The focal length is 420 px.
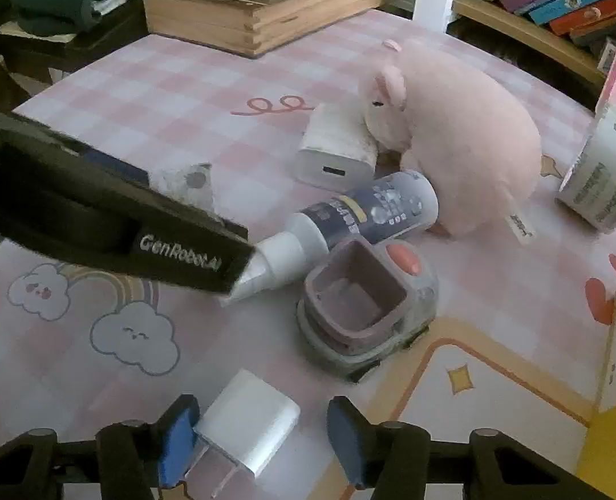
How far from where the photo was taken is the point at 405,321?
0.524ft

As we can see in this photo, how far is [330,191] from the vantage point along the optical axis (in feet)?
0.804

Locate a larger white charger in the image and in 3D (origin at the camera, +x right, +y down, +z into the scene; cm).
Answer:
[336, 151], at (1.6, -5.4, 22.8)

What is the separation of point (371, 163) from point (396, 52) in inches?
2.49

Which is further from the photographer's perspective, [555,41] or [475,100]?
[555,41]

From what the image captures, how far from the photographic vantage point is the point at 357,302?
0.160m

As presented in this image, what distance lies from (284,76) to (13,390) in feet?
0.970

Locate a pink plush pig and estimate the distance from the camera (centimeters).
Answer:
(453, 137), 19.5 centimeters

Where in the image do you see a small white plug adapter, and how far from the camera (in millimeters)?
(250, 430), 120 millimeters

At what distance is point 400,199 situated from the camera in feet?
0.656

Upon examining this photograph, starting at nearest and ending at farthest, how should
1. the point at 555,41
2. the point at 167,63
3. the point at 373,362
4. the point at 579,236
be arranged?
the point at 373,362, the point at 579,236, the point at 167,63, the point at 555,41

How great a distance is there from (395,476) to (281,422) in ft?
0.198

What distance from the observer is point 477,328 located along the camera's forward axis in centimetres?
19.5

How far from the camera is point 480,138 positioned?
19.0 centimetres

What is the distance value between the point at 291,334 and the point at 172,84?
23.9 centimetres

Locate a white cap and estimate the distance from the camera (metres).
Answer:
[306, 241], 0.181 metres

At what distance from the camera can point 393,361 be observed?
0.591ft

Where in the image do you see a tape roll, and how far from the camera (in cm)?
(604,182), 21.3 cm

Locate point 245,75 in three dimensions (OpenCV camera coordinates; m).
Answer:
(-0.048, -0.144, 0.328)

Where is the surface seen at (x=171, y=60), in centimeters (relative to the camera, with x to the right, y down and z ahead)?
(-11.7, -17.6, 34.6)

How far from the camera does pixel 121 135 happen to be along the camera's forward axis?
26.9 centimetres
